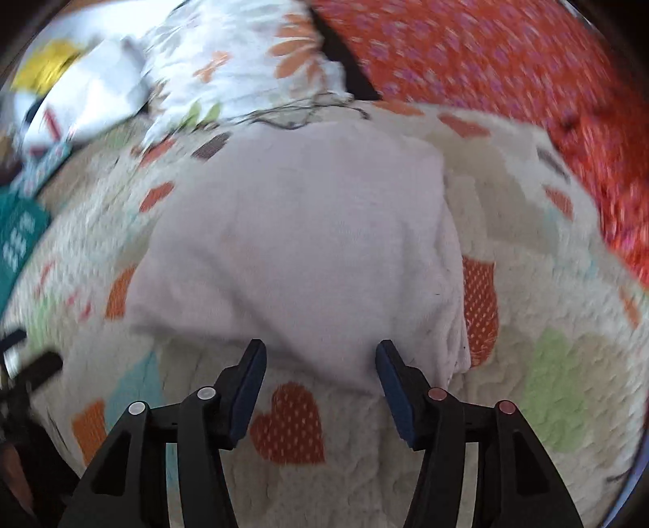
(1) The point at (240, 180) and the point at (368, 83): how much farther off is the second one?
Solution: around 213 mm
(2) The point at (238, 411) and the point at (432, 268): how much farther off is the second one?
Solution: around 47 mm
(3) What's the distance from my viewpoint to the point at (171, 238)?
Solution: around 137 mm
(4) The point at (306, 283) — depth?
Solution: around 122 mm
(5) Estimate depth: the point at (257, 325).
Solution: around 118 mm
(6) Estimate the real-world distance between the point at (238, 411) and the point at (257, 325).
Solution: around 52 mm
